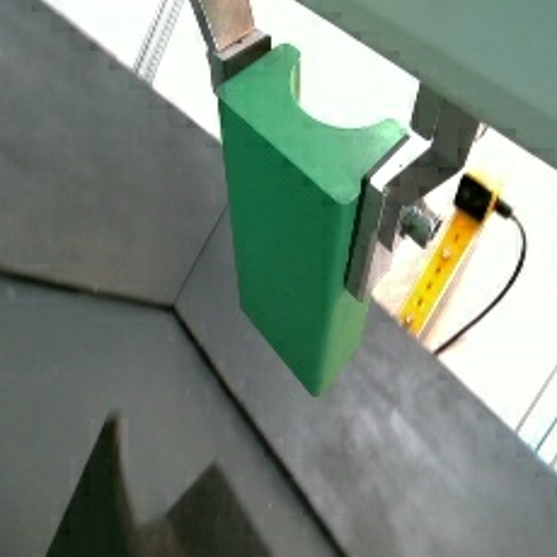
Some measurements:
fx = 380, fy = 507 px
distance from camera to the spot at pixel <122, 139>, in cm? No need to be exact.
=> 42cm
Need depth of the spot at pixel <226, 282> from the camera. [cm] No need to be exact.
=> 49cm
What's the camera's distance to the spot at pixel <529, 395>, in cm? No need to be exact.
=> 46cm
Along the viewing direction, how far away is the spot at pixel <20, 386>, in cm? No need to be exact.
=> 25cm
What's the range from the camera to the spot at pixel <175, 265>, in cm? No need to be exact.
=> 48cm
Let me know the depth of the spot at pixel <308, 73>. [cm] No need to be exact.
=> 69cm
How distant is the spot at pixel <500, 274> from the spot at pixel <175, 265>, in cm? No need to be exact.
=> 42cm
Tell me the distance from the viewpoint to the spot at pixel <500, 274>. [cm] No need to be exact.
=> 50cm
